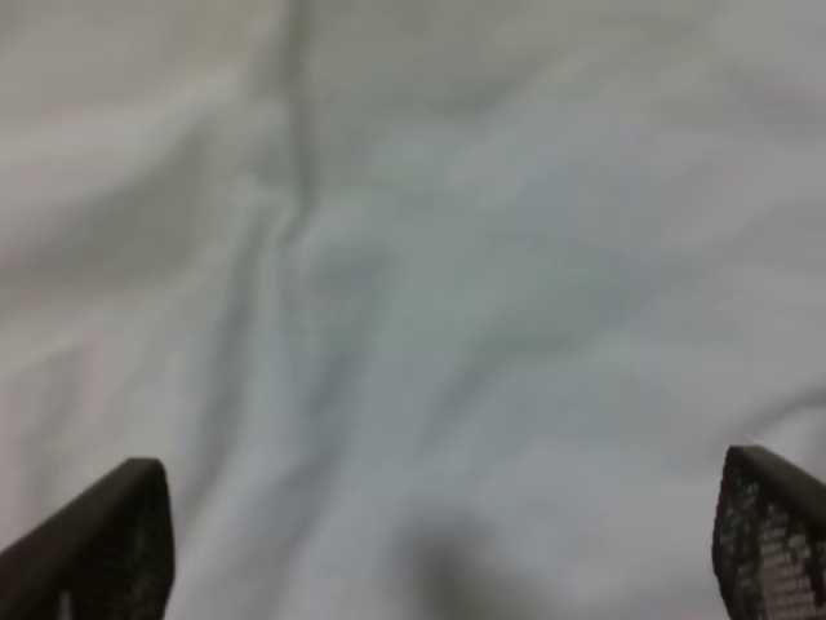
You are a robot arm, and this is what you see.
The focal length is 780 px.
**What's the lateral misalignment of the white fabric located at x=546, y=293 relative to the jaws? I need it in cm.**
right: 3.1 centimeters

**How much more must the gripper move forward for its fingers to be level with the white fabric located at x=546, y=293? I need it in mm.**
about 89 millimeters

